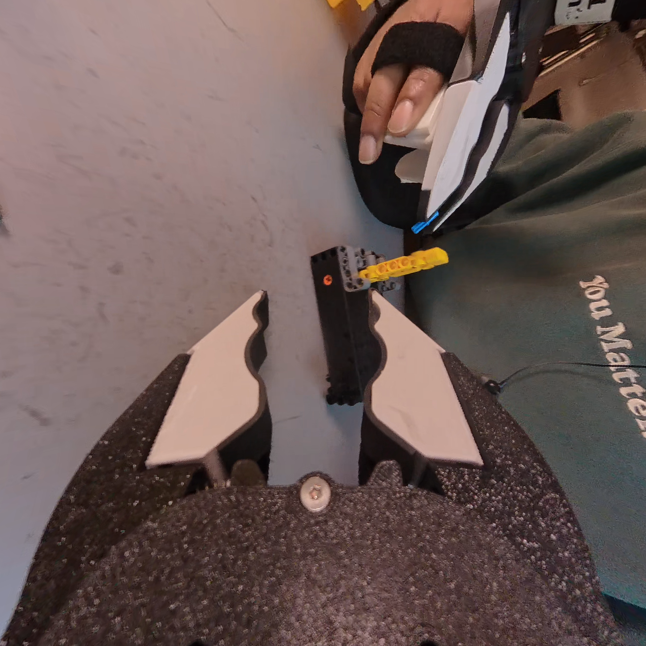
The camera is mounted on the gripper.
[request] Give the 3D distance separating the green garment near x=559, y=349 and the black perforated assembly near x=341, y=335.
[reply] about 7.4 in
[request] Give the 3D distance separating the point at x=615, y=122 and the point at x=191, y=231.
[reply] about 16.5 in
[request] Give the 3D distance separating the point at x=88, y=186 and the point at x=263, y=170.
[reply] about 3.9 in
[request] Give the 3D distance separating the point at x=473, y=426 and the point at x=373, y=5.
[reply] about 21.6 in
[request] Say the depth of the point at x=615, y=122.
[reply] about 10.8 in
